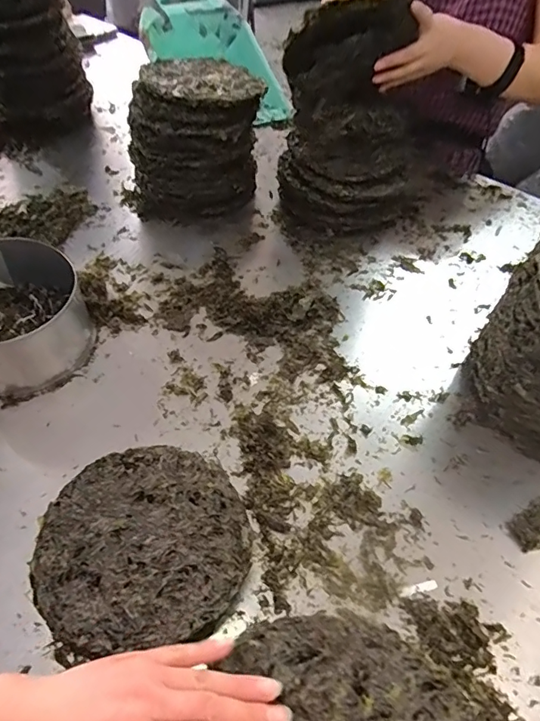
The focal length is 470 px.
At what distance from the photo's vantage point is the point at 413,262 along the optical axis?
30.72 inches

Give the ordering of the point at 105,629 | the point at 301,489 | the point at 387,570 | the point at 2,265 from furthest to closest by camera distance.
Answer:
the point at 2,265
the point at 301,489
the point at 387,570
the point at 105,629

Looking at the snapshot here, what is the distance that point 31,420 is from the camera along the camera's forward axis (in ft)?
1.781

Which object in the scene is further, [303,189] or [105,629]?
[303,189]

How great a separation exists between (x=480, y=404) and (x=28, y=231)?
71.2 centimetres

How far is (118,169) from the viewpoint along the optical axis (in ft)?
3.045

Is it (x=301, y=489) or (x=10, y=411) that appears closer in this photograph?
(x=301, y=489)

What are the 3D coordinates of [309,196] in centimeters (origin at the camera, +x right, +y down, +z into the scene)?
(6.0, -25.6, 78.7)

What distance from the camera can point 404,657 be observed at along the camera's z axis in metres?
0.301

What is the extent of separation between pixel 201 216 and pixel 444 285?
1.357 ft

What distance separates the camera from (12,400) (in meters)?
0.563

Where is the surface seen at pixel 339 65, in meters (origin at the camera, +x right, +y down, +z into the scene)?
(0.100, -0.430, 0.751)

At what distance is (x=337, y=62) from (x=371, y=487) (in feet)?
2.035

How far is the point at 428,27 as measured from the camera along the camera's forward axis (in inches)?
30.36

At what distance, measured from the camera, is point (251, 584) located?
1.422 ft

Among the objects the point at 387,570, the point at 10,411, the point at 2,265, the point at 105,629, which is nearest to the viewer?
the point at 105,629

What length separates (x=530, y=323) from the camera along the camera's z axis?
0.496 meters

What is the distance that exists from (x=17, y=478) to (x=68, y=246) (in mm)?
419

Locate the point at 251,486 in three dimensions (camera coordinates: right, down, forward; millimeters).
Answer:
(-21, 140, 500)

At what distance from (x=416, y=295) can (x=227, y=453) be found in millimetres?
394

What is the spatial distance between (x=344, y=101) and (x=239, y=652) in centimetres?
79.7

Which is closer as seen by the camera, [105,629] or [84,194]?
[105,629]

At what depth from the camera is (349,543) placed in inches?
18.43
